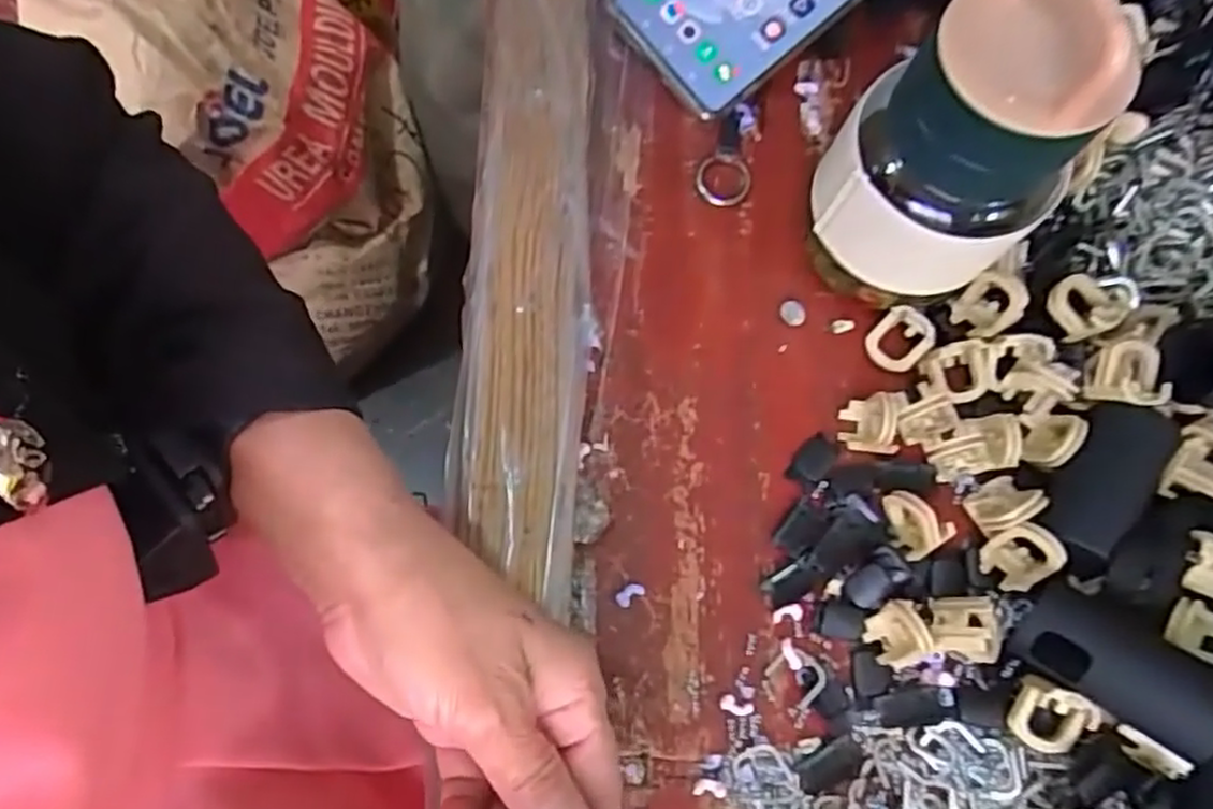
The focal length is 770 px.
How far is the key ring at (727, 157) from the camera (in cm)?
34.4
